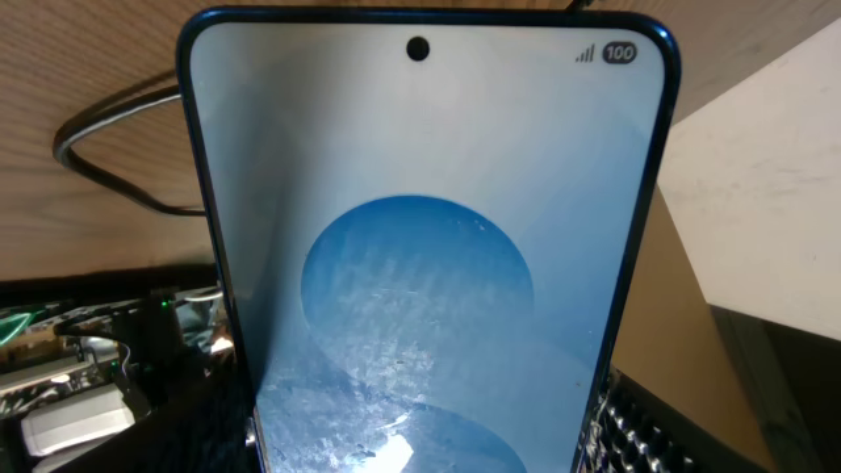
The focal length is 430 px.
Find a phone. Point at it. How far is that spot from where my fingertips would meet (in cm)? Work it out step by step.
Where the fingertips would meet: pixel (419, 388), depth ≈ 9.5 cm
Phone: pixel (427, 143), depth ≈ 7.0 cm
Forward = object depth - fingertip depth = 7.0 - 9.5 = -2.5 cm
Right of the fingertips ≈ 0.2 cm
Down from the fingertips ≈ -4.9 cm
Straight-line distance = √(forward² + right² + down²) = √((-2.5)² + 0.2² + (-4.9)²) = 5.5 cm
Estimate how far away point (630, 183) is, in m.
0.071
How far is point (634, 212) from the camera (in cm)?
7.3
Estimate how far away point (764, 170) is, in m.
0.584
